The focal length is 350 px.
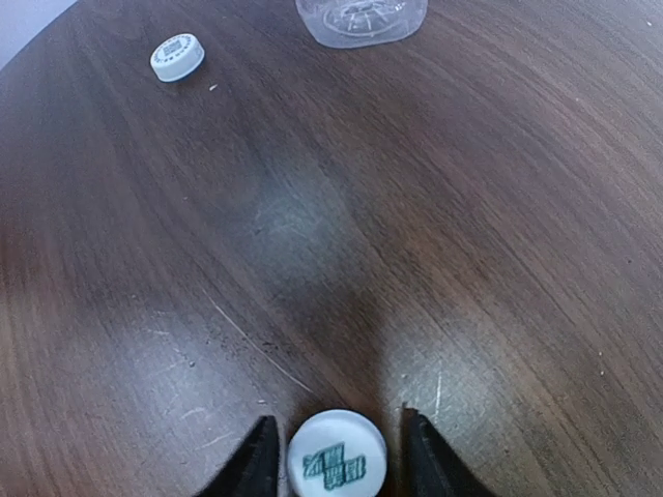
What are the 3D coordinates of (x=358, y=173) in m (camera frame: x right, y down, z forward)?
(0.008, -0.027, 0.129)

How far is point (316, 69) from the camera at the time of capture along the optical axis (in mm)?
153

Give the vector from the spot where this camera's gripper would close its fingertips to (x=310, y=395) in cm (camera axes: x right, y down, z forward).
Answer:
(-1.0, -0.8, 1.1)

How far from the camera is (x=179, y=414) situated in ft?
0.346

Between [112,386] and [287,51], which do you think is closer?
[112,386]

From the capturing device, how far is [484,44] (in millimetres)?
148

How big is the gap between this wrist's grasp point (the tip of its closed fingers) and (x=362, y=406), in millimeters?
12

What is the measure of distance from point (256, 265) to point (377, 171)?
0.056m

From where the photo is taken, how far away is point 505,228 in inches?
4.50

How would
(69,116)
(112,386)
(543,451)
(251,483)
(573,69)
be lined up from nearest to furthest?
(251,483), (543,451), (112,386), (573,69), (69,116)

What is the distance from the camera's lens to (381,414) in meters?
0.099

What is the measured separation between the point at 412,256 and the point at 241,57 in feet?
0.453

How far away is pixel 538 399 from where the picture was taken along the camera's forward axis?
0.093 m

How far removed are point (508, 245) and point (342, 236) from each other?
0.190 feet

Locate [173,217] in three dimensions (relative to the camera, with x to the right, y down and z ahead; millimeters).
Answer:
(-67, -12, 134)

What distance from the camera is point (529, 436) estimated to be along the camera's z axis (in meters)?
0.089

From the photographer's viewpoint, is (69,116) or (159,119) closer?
(159,119)

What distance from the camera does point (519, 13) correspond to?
0.514 ft

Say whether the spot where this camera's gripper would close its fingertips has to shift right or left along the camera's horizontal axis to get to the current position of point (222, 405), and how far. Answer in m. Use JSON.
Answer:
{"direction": "left", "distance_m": 0.040}

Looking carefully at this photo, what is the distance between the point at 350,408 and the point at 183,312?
2.67 inches

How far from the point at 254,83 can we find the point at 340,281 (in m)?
0.107

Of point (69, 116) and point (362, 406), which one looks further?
point (69, 116)

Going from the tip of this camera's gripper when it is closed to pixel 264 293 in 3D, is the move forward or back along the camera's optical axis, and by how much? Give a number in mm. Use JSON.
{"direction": "forward", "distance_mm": 25}

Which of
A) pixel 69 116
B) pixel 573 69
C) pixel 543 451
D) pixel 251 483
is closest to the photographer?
pixel 251 483

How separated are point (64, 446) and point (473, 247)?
0.611ft

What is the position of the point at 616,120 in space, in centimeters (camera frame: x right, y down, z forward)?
(13.5, -6.0, 12.4)

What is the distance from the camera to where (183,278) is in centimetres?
12.3
